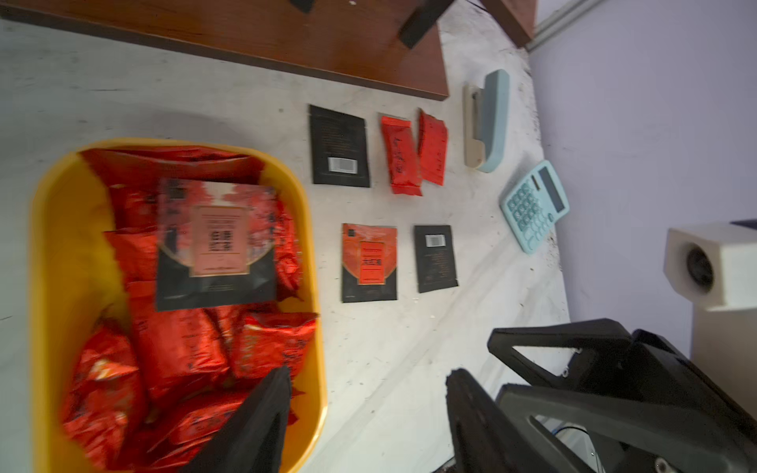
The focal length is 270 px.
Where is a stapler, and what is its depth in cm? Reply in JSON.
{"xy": [485, 102], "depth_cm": 43.9}
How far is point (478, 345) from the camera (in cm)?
42.2
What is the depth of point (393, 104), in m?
0.387
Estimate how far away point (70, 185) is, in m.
0.168
